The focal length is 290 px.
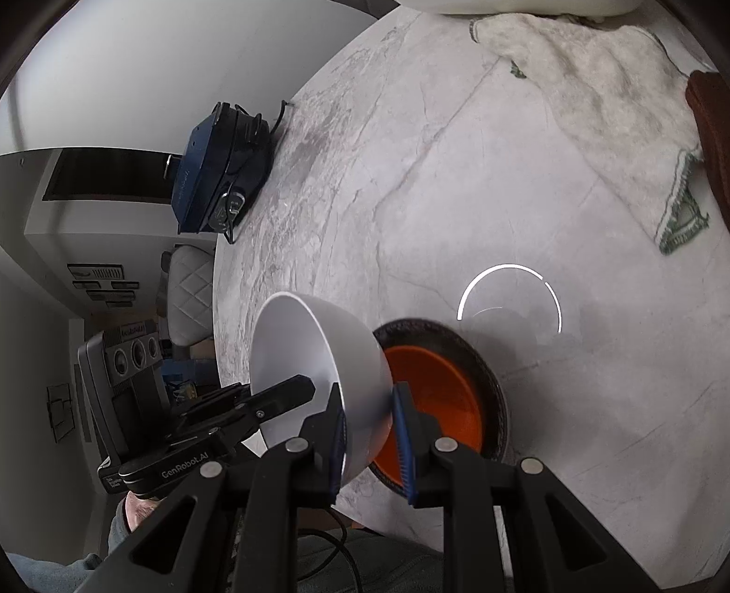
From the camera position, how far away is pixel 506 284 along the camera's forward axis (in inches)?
7.22

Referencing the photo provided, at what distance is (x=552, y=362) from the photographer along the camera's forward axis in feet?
0.505

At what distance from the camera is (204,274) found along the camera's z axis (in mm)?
1195

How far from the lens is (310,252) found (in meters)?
0.370

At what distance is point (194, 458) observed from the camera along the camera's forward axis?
11.2 cm

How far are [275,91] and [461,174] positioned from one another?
103.7 centimetres

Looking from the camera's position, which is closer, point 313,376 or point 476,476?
point 476,476

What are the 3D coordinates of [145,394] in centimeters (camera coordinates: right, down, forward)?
(-14.5, 6.1, 13.8)

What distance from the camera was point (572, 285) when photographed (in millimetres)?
148

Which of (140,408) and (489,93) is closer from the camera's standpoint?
(140,408)

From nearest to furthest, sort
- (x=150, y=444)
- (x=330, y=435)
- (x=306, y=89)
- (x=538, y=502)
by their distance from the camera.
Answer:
(x=538, y=502), (x=330, y=435), (x=150, y=444), (x=306, y=89)

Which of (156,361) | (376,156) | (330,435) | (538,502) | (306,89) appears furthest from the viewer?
(306,89)

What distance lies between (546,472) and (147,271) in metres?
3.337

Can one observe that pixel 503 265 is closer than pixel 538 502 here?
No

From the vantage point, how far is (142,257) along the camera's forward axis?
204.5 centimetres

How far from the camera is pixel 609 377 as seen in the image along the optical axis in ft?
0.401

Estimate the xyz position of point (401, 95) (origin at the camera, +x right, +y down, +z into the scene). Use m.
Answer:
(0.039, -0.229, 0.263)

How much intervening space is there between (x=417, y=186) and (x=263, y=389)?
21.1 centimetres

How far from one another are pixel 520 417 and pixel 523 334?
5.9 centimetres

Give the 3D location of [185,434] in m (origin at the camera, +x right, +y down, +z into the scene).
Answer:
(-0.113, 0.084, 0.137)

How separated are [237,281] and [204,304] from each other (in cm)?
74.7

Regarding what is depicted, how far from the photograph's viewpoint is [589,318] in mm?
137

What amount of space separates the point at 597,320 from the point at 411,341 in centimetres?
12.5
